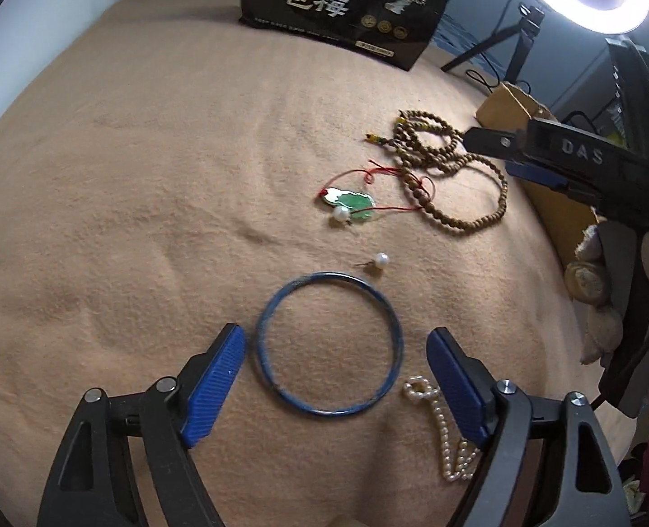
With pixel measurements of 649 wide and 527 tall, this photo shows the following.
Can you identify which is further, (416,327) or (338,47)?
(338,47)

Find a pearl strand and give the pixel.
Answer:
(441,427)

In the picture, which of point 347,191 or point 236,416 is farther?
point 347,191

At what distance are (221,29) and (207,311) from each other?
31.4 centimetres

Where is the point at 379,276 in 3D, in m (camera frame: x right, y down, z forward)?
(0.029, 0.007, 0.147)

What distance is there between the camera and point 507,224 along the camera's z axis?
0.202m

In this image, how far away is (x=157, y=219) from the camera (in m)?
0.124

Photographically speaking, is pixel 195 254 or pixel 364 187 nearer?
pixel 195 254

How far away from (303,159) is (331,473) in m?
0.175

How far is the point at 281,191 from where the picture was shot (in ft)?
0.494

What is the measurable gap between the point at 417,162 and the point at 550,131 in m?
0.112

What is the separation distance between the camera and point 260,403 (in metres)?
0.108

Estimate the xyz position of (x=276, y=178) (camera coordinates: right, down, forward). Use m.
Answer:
(-0.028, -0.049, 0.153)

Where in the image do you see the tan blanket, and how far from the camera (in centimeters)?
(152, 197), 12.7 centimeters

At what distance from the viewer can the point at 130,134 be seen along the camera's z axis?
136 mm

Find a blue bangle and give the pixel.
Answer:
(328, 277)

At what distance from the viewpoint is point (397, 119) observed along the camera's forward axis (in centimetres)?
20.3

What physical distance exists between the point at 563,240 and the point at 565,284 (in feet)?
0.146

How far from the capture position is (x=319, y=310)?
0.430 ft

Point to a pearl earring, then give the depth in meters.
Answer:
(381, 258), 0.146 meters

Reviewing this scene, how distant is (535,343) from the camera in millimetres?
161
